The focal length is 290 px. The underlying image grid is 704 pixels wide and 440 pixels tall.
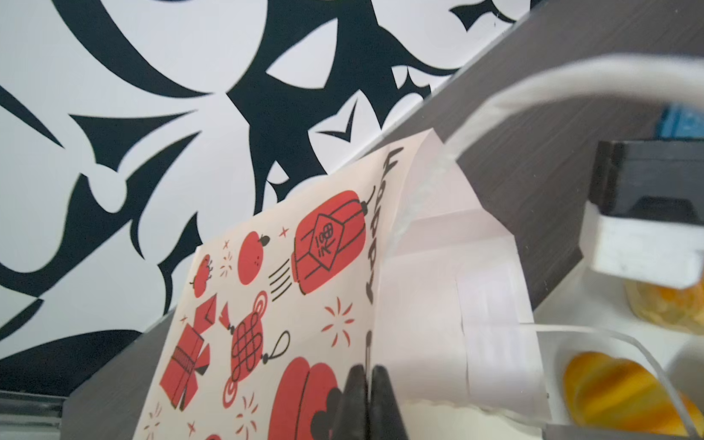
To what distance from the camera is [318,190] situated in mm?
174

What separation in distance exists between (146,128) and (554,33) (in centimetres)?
61.8

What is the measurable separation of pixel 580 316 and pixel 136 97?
493 millimetres

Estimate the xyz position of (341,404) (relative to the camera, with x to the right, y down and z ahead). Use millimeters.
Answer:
(-3, 47, 77)

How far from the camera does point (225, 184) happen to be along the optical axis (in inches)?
16.65

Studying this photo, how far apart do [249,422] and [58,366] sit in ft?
1.648

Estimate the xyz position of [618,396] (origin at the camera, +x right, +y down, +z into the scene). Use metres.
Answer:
(0.180, 0.112, 0.183)

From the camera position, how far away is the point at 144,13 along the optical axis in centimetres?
29.3

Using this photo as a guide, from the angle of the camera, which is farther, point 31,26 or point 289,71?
point 289,71

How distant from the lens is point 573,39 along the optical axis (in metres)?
0.439

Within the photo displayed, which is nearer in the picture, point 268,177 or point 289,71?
point 289,71

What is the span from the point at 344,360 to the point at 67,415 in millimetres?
533

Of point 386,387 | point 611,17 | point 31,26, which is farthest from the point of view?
point 611,17

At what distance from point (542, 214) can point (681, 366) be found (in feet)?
0.524

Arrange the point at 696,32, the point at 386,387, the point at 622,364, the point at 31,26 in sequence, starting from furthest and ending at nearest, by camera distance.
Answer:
the point at 696,32, the point at 31,26, the point at 622,364, the point at 386,387

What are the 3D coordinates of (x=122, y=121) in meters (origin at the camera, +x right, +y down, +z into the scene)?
(-0.252, -0.101, 0.329)

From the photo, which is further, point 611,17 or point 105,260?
point 611,17

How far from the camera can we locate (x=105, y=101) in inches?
12.30

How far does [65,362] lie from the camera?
43.9cm

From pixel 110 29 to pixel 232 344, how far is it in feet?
1.023

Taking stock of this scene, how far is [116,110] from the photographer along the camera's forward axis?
0.321 m

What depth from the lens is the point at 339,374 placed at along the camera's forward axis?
0.106 m

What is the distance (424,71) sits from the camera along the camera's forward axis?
497mm
